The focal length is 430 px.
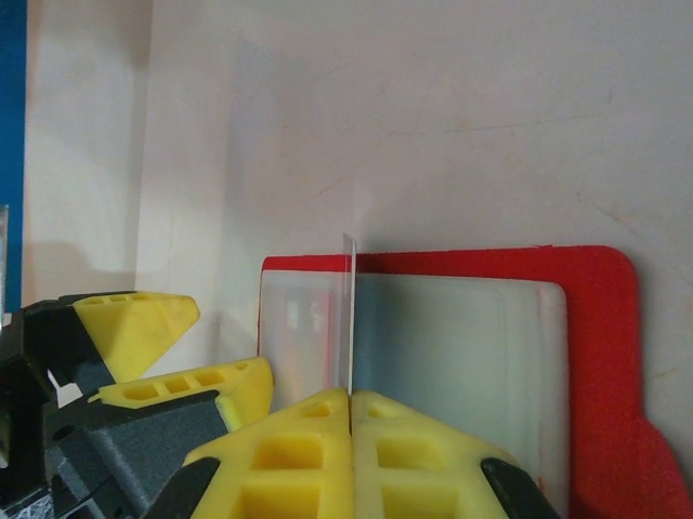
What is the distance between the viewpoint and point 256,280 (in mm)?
216

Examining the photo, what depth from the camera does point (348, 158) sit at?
0.150 metres

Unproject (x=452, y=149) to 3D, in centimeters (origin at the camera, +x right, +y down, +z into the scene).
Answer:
(2.8, -2.9, 11.0)

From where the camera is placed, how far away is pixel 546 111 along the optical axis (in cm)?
8.9

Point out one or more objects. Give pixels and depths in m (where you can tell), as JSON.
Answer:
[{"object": "thin pale sheet", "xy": [348, 314]}, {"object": "card holder", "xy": [605, 325], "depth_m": 0.076}]

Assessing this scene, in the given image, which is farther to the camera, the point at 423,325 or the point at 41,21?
the point at 41,21

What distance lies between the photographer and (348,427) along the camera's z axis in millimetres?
73

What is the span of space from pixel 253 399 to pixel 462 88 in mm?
124

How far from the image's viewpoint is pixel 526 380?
0.291ft

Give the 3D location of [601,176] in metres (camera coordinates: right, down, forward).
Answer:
(0.048, -0.016, 0.079)

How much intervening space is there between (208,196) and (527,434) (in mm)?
257

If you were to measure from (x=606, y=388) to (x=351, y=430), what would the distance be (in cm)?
4.6

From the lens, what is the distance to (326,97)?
0.164 m

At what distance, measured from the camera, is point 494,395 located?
95mm

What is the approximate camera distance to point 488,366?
0.097 meters

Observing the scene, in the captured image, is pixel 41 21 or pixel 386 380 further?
pixel 41 21

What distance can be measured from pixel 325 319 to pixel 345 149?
60mm

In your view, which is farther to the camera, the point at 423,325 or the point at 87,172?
the point at 87,172
